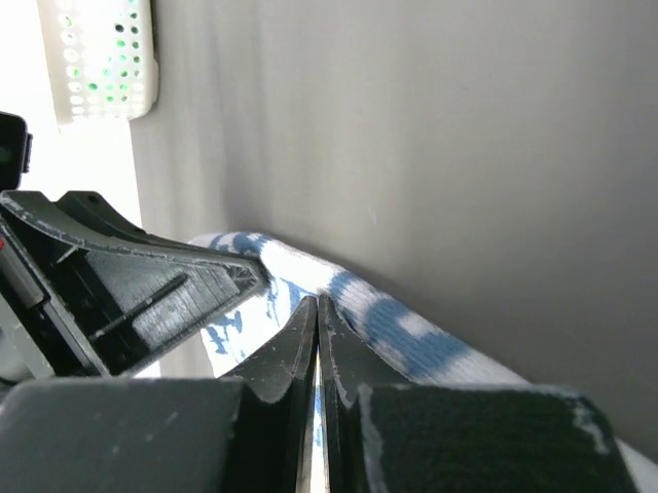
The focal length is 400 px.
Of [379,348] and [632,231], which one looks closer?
[632,231]

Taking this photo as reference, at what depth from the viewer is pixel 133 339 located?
0.19m

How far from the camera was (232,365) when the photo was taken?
0.24 metres

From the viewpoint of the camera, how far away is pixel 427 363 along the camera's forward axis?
0.329 ft

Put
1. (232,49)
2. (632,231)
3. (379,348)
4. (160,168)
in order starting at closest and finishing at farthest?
(632,231) < (379,348) < (232,49) < (160,168)

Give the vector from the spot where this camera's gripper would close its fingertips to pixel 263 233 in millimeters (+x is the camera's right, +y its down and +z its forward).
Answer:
(-28, -28, 50)

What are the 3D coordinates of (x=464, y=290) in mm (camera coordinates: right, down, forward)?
(33, 10, 98)

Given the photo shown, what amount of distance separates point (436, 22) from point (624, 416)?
0.298ft

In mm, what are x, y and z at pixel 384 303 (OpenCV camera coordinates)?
(16, 16, 118)

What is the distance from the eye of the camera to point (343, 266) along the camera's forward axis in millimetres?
142

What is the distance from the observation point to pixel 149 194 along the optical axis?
1.602ft

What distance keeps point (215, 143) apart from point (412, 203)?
0.17m

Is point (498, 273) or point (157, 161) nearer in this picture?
point (498, 273)

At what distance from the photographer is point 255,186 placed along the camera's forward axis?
0.20 metres

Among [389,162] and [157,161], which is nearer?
[389,162]

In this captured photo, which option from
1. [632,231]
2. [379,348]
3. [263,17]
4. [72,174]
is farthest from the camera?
[72,174]

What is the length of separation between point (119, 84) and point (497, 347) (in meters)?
0.37

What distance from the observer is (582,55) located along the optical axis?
0.07 meters

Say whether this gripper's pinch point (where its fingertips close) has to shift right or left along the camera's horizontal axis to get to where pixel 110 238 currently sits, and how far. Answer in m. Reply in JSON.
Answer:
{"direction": "left", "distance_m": 0.097}

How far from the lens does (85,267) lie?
0.19 meters

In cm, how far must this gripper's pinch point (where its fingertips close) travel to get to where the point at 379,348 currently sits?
4.0

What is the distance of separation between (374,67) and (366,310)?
7.1 cm

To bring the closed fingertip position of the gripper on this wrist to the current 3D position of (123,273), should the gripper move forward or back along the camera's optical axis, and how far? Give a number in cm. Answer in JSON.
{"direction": "forward", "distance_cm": 3.6}

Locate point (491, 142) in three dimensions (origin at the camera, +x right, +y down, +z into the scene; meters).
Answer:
(0.035, -0.023, 0.086)

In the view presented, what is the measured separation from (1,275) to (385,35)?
18.8 cm

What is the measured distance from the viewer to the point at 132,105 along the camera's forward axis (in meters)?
0.37
